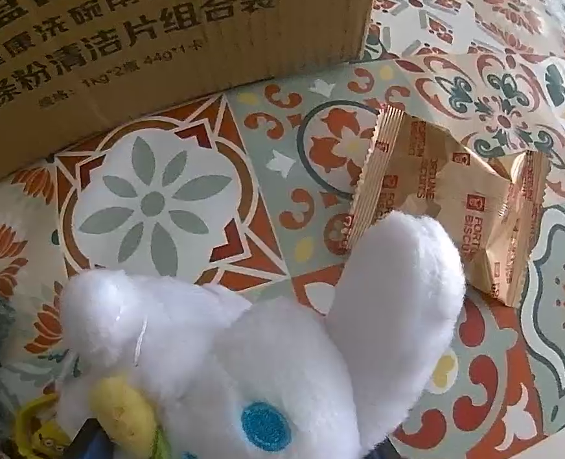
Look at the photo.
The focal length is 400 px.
Q1. camera to the surface at <238, 243> distance pls
I need it in centimeters. Leave out the unit.
A1. 16.1

Q2. What's the depth of the surface at <407, 99> in this frame? I need it in centimeters. Leave out the unit.
A2. 18.9

Q3. Judging from the image, how far is the surface at <453, 259> from the surface at <46, 393>? I need it in centimeters. Leave out the unit.
A3. 16.1

Q4. How far away from the viewer does the surface at <435, 107> sit? I need it in centimeters. Leave out the unit.
A4. 18.7

